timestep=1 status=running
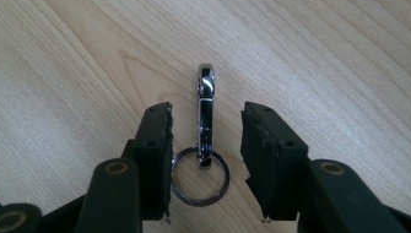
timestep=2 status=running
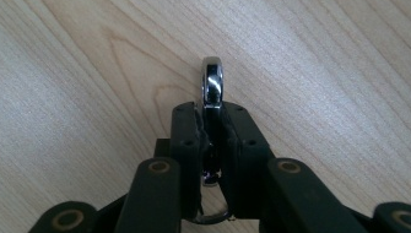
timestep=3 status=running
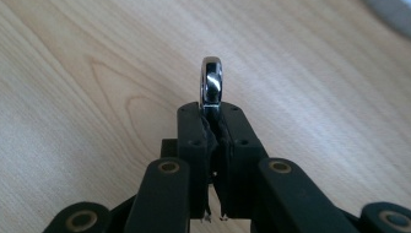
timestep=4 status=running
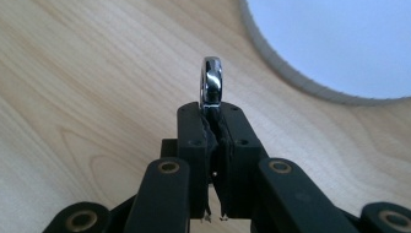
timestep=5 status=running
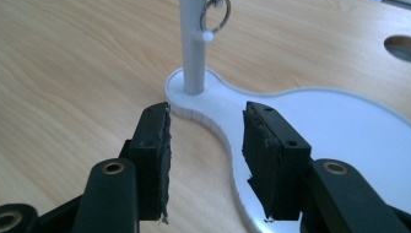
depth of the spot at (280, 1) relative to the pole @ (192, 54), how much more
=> approximately 159 mm
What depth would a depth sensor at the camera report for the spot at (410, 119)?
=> approximately 264 mm
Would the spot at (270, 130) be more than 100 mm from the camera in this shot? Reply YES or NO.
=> NO
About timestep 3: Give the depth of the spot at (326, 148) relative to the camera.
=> approximately 144 mm
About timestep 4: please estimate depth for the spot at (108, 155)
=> approximately 171 mm
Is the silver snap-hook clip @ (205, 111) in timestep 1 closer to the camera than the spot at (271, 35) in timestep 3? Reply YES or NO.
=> YES
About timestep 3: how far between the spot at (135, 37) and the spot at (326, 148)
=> approximately 116 mm
